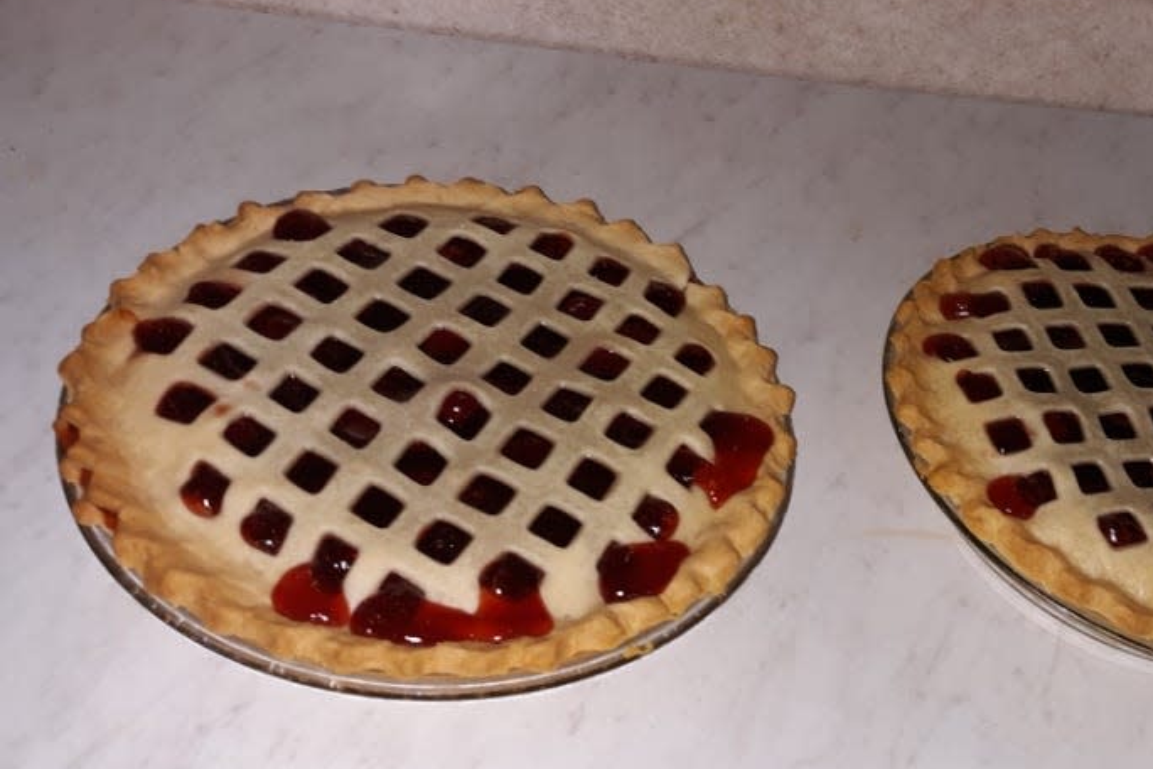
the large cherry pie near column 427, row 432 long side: 9.6 inches
